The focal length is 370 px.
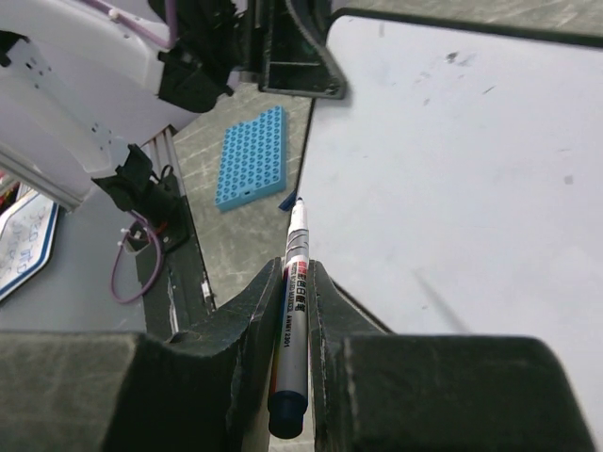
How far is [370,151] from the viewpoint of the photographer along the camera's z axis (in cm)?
26.1

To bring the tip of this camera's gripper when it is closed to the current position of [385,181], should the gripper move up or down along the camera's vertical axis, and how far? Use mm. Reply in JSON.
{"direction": "up", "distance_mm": 48}

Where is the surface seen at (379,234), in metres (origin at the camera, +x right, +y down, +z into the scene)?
(0.049, 0.007, 0.260)

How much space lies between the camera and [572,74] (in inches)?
6.40

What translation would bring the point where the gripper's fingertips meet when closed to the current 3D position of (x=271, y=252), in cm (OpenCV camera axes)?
(-4.7, 2.2, 38.0)

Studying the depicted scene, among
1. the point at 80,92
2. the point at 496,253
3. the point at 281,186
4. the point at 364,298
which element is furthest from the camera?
the point at 80,92

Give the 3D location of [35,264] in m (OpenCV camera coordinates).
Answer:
(-0.593, 0.087, 0.794)

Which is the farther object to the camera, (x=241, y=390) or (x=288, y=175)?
(x=288, y=175)

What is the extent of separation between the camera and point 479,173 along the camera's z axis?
202 mm

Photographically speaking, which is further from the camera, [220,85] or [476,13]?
[476,13]

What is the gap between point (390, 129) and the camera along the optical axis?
0.807 ft

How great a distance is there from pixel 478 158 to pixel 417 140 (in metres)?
0.041

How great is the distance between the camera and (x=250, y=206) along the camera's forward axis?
60.4 cm

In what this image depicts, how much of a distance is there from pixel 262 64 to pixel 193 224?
39.4cm

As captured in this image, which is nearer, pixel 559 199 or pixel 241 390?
pixel 241 390

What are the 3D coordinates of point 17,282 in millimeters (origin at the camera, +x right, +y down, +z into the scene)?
(-633, 128, 796)

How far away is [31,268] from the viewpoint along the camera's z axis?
2.604 ft

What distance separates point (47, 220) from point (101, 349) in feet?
3.414

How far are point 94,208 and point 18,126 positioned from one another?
216mm

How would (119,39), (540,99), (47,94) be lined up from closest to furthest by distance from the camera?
(540,99)
(119,39)
(47,94)

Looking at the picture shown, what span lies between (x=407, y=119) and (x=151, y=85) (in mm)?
308

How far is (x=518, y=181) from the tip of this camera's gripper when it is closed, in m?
0.126

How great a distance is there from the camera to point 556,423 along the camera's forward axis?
30 millimetres

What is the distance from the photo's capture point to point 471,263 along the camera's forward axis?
0.212 m

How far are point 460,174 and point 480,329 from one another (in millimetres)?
89

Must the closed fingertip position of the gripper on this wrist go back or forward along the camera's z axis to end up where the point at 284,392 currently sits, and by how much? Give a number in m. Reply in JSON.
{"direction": "back", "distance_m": 0.056}

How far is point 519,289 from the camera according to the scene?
19.4cm
